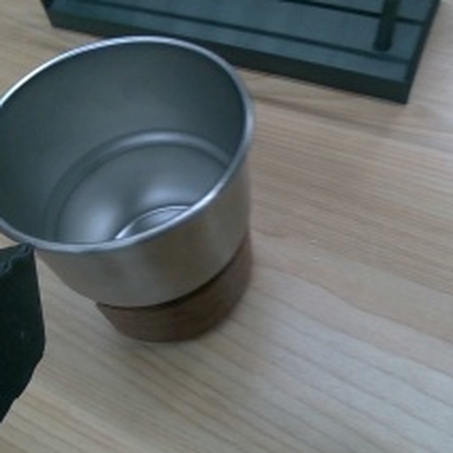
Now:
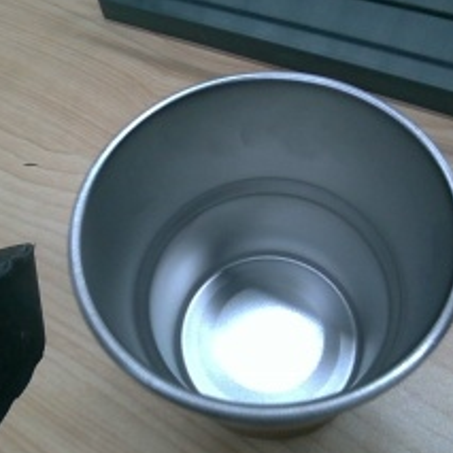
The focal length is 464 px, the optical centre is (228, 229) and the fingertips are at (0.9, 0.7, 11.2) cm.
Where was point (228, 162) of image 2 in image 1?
[117, 115]
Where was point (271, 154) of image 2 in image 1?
[149, 105]
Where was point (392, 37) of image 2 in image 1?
[285, 26]
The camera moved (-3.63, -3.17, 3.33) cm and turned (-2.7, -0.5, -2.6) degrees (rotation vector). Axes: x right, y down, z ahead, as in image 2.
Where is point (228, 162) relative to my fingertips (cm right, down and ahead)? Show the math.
In image 1: (117, 115)
Lens distortion: small
Corrected for the turn = (117, 115) rotated by (2.7, 0.5, 2.6) degrees = (126, 87)
Shift in x = 126 - 228 = -102 px
Pixels from centre = 126 - 228 = -102 px
Depth = (focal length × move right - pixels from centre × move ahead) / shift = (464 × (-3.63) - (-102) × 3.33) / (-102) = (-1684.32 - (-339.66)) / (-102) = -1344.66 / (-102) = 13.2 cm
Right of the camera = (x - centre x) × depth / focal length = (228 - 228) × 13.2 / 464 = 0.0 cm
Down from the camera = (y - centre y) × depth / focal length = (162 - 229) × 13.2 / 464 = -1.9 cm
Offset = (right, down, depth) - fingertips = (0.0, -1.9, 13.2) - (0.9, 0.7, 11.2) = (-0.9, -2.6, 2.0) cm
Between the fingers? no
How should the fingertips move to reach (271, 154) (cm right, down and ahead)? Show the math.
In image 1: (149, 105)
Lens distortion: small
Corrected for the turn = (149, 105) rotated by (2.7, 0.5, 2.6) degrees = (158, 78)
Shift in x = 158 - 271 = -113 px
Pixels from centre = 158 - 228 = -70 px
Depth = (focal length × move right - pixels from centre × move ahead) / shift = (464 × (-3.63) - (-70) × 3.33) / (-113) = (-1684.32 - (-233.1)) / (-113) = -1451.22 / (-113) = 12.8 cm
Right of the camera = (x - centre x) × depth / focal length = (271 - 228) × 12.8 / 464 = 1.2 cm
Down from the camera = (y - centre y) × depth / focal length = (154 - 229) × 12.8 / 464 = -2.1 cm
Offset = (right, down, depth) - fingertips = (1.2, -2.1, 12.8) - (0.9, 0.7, 11.2) = (0.3, -2.8, 1.6) cm
Between the fingers? no
